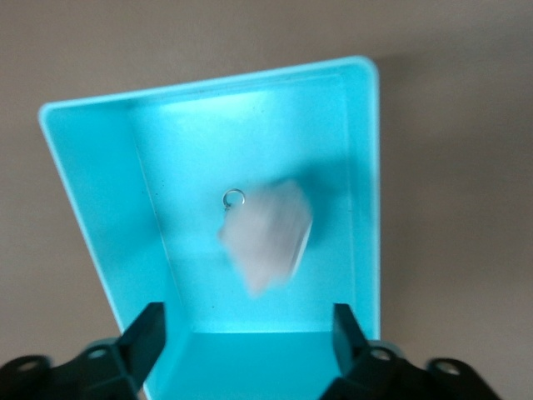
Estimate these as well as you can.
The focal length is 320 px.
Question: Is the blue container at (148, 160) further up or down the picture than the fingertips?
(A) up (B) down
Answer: A

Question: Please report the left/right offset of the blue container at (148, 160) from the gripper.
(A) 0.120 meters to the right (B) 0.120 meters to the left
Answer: B

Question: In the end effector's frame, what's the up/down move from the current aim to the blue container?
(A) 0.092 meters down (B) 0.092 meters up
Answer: B

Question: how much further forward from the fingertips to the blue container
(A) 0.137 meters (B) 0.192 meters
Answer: B

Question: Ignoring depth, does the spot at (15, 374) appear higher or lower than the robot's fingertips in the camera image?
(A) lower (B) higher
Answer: A

